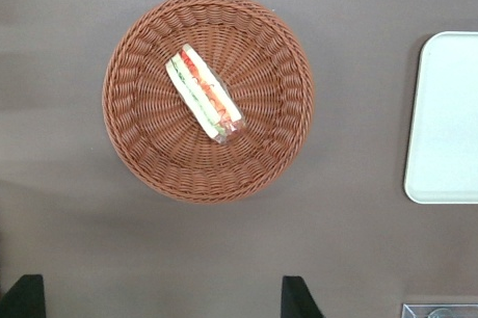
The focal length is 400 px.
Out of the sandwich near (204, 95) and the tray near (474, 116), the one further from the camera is the tray.
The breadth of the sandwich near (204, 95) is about 5 centimeters.
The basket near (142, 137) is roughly 29 centimeters across.
